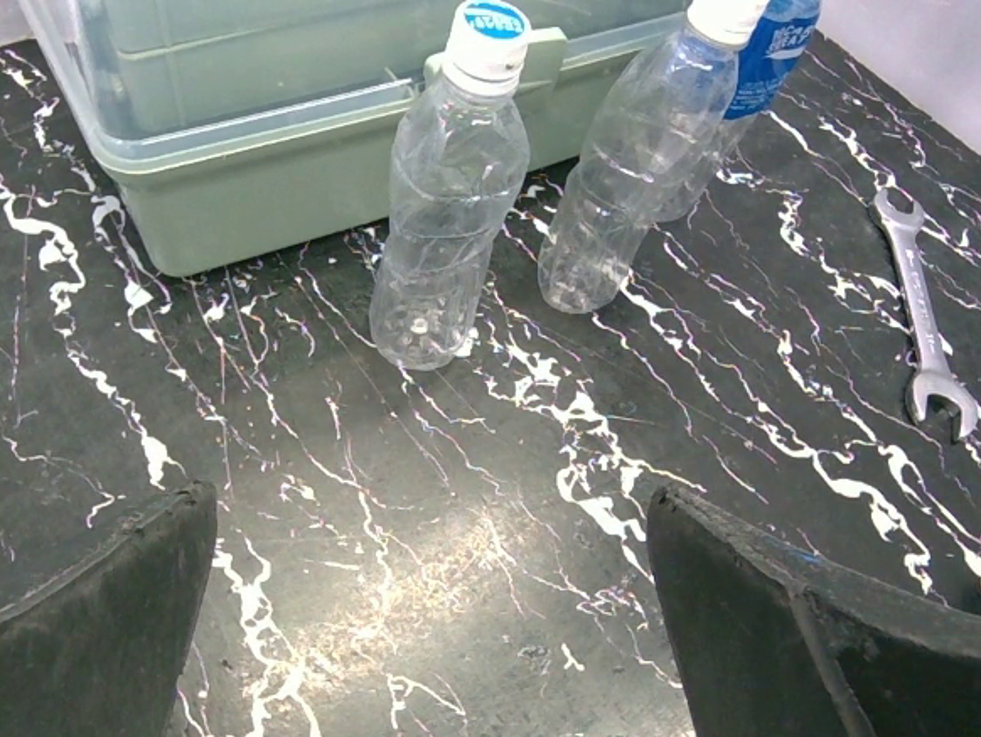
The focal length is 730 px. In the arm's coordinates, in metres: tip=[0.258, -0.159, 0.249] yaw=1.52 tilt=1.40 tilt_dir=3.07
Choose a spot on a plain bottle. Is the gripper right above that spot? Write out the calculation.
Plain bottle: pixel (461, 144)
Where the gripper would land: (357, 689)
Error right in the picture ~ 0.020 m
Error up in the picture ~ 0.188 m
Picture right, in the arm's axes = (cos(yaw), sin(yaw)) = (cos(1.52), sin(1.52)) = (0.051, 0.999)
Picture up, in the arm's axes = (-sin(yaw), cos(yaw)) = (-0.999, 0.051)
Move = error right * picture right + error up * picture up = 0.020 * (0.051, 0.999) + 0.188 * (-0.999, 0.051) = (-0.187, 0.030) m
Target = tip + move = (0.258, -0.159) + (-0.187, 0.030) = (0.071, -0.129) m
Length of the move = sqrt((-0.187)**2 + 0.030**2) = 0.189 m
Lined up (within 0.02 m)? 0.189 >= 0.02, so no
